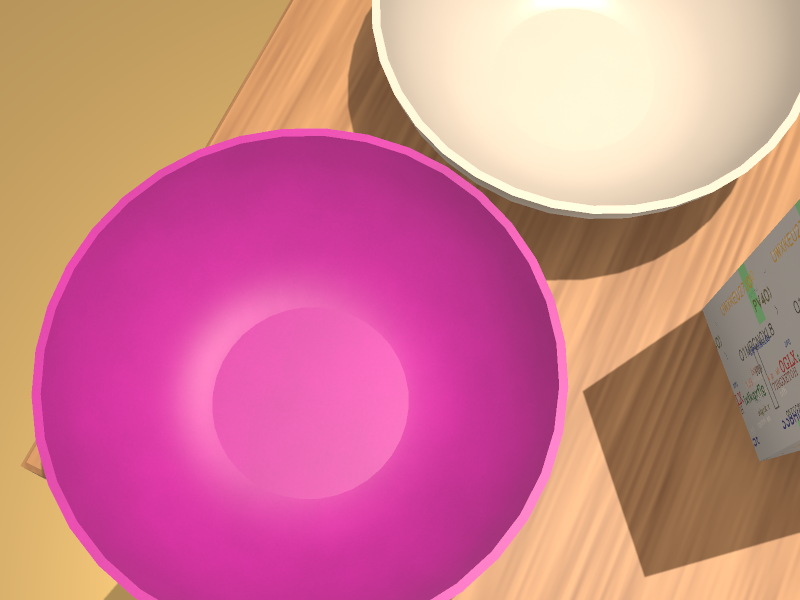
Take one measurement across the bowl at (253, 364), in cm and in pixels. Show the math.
Actual size ~ 17.5 cm
Edges: (34, 364), (566, 364)
Size in the image = 566 - 34 = 532 px
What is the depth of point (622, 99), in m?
0.445
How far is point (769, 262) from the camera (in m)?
0.351
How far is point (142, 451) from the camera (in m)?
0.386
